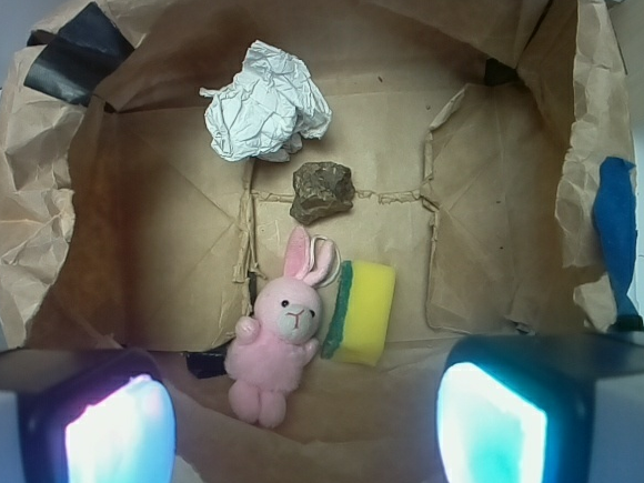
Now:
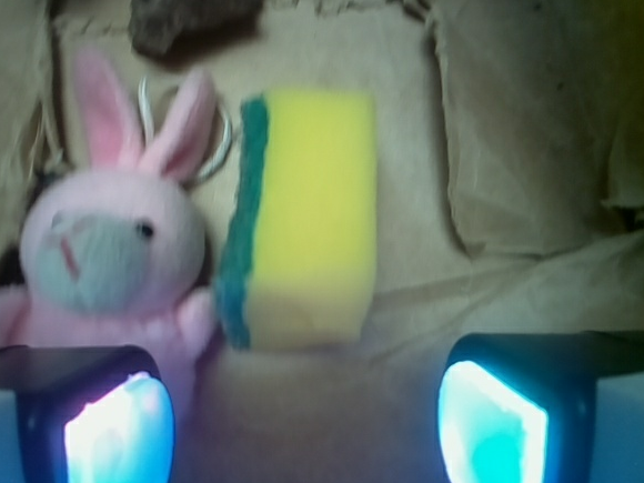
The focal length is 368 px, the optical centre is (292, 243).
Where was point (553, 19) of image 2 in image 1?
[506, 211]
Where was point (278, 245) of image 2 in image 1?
[352, 330]
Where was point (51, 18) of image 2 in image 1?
[250, 190]
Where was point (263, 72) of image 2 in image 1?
[349, 232]
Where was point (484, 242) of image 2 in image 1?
[442, 326]
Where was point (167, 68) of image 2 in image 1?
[304, 224]
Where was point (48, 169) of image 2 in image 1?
[251, 270]
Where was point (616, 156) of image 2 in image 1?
[520, 292]
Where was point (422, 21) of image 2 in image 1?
[431, 212]
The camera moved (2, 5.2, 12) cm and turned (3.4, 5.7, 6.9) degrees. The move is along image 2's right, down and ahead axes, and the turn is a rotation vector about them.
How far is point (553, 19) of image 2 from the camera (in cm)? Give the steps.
In image 1: (506, 211)
Lens distortion: too large to triangulate
Estimated depth ≈ 10.8 cm
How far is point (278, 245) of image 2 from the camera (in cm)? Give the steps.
In image 1: (352, 330)
Lens distortion: small
Corrected for the turn = (352, 330) rotated by (-3.4, -5.7, -6.9) degrees = (327, 346)
Disparity in y = 346 − 245 = 101 px
Pixels from centre = 346 − 243 = 103 px
Depth = (focal length × move down − pixels from centre × move ahead) / disparity = (368 × 5.2 − 103 × 12) / 101 = (1913.6 − 1236) / 101 = 677.6 / 101 = 6.7 cm
